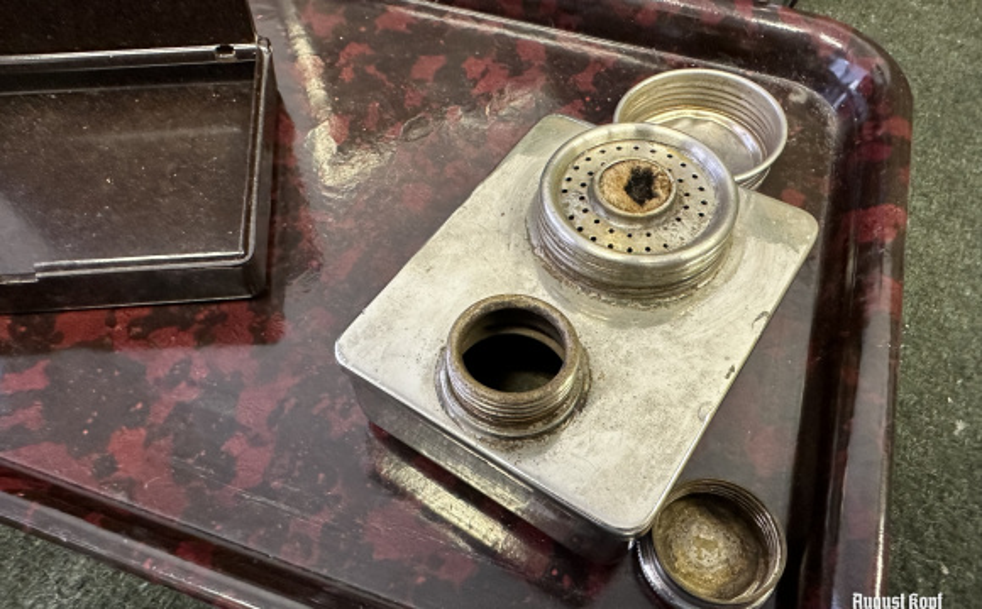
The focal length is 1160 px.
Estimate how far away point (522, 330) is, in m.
0.225
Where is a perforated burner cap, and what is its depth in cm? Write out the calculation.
Position in the image: (634, 212)
Endpoints: (532, 212), (735, 212)
Span in the image = 735 - 532 = 203 px
True span ≈ 4.0 cm
Distance = focal length · true span / span in the image = 1160 · 4.0 / 203 = 22.9 cm
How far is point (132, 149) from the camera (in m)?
0.286
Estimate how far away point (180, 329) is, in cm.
25.9
